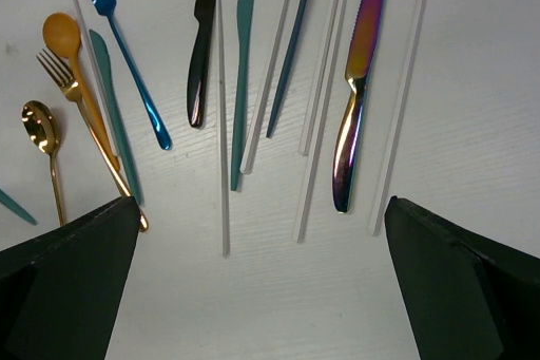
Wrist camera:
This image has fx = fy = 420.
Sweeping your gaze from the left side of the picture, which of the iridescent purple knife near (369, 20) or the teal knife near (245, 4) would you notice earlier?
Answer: the teal knife
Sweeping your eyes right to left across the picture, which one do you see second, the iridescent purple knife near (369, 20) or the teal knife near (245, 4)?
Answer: the teal knife
